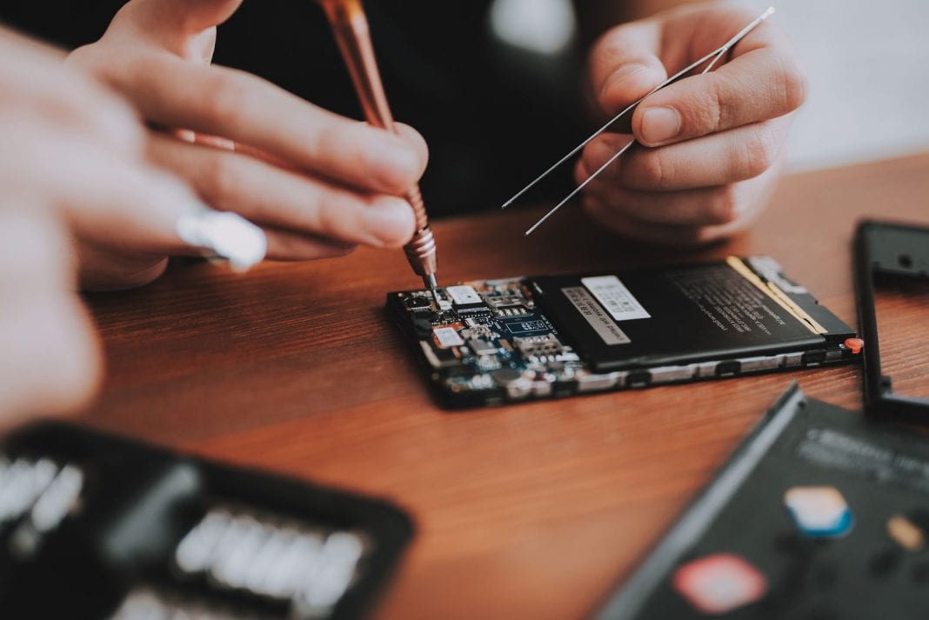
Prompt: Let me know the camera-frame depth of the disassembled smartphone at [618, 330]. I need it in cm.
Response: That's 29 cm.

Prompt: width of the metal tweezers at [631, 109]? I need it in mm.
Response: My estimate is 11 mm.

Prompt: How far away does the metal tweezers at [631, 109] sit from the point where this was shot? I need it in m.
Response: I'd estimate 0.32 m.

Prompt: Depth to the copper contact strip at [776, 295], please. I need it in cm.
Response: Approximately 32 cm.

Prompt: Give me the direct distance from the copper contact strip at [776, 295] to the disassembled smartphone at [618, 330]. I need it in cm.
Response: Straight line: 6 cm.

